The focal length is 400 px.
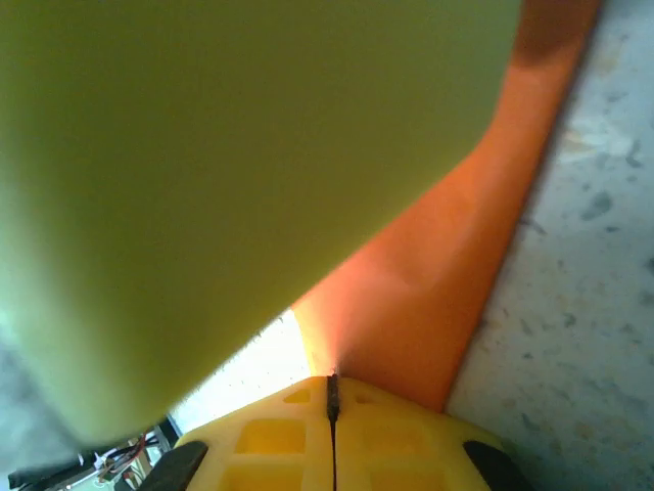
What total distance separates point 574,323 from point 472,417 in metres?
0.03

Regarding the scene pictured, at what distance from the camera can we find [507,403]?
6.0cm

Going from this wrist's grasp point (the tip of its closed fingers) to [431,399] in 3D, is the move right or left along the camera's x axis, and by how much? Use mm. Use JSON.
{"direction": "right", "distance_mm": 17}

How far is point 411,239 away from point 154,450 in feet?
1.87

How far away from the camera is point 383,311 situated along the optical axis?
0.246 ft

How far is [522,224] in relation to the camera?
0.05m

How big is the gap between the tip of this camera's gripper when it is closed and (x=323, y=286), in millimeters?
27

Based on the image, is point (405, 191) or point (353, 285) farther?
point (353, 285)

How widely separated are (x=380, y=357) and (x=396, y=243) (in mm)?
26

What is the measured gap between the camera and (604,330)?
4.6 centimetres

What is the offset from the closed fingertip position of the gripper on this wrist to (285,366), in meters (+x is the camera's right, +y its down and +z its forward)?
(-0.015, 0.001, 0.030)

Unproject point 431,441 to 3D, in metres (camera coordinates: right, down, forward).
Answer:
(0.016, 0.030, 0.063)

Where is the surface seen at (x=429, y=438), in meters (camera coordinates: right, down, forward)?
(0.016, 0.030, 0.063)

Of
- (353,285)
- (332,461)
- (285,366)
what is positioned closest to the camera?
(332,461)

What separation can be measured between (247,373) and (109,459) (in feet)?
1.28

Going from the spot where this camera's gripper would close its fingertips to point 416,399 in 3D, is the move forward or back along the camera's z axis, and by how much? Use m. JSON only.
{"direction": "back", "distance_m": 0.017}

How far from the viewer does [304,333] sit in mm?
103

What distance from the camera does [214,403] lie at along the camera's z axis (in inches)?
8.69

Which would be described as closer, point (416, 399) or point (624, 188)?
point (624, 188)

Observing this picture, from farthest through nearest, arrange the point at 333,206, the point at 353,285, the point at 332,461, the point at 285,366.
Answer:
the point at 285,366 → the point at 353,285 → the point at 332,461 → the point at 333,206

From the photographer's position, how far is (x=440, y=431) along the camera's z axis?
0.212 feet

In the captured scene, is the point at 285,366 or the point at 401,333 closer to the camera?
the point at 401,333

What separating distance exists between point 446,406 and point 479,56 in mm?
60

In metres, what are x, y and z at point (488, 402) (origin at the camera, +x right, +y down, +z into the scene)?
(0.026, 0.024, 0.063)

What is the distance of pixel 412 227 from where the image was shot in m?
0.06

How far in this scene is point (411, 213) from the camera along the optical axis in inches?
2.41

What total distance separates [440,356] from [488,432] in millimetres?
14
